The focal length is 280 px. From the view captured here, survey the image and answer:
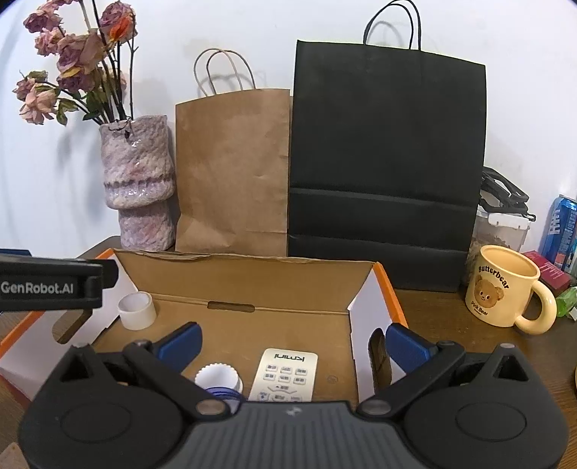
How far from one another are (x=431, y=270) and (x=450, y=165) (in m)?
0.145

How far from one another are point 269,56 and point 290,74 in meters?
0.051

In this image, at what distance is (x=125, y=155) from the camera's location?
38.0 cm

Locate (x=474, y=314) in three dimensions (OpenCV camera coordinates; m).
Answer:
(0.245, 0.100, 0.300)

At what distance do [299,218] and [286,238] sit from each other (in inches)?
2.35

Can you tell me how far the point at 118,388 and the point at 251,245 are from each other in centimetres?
37.7

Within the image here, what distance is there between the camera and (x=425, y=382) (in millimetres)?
61

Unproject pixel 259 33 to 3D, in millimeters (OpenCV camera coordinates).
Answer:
(-50, -343, 387)

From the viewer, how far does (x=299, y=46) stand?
303 mm

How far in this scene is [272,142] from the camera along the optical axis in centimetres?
39.5

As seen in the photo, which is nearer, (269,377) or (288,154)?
(269,377)

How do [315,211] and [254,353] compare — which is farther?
[315,211]

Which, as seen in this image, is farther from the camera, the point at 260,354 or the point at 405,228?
the point at 405,228

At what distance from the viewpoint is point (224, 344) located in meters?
0.269

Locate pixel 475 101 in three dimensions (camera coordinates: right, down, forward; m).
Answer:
(0.233, -0.175, 0.268)

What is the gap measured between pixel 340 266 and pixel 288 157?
0.189 meters

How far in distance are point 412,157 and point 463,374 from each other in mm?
299

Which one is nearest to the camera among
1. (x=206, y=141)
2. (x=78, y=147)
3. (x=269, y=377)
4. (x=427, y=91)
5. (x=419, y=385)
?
(x=419, y=385)

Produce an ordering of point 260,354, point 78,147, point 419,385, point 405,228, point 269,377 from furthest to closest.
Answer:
point 78,147, point 405,228, point 260,354, point 269,377, point 419,385

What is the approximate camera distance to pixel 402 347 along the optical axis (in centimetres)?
10.7

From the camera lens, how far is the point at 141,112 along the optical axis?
1.553 feet

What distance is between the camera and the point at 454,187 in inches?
12.30

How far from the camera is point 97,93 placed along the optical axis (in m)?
0.329
